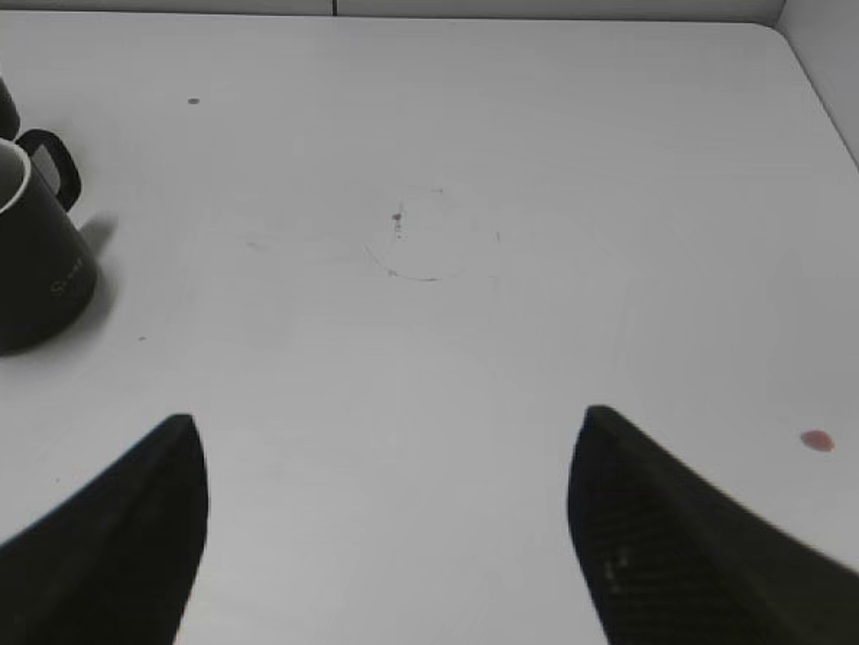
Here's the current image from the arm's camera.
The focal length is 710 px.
Measured sideways from the fingers, the position of the mug at (15,271) is 18.6 cm to the left.
The camera sees the mug at (15,271) at a depth of 36.1 cm.
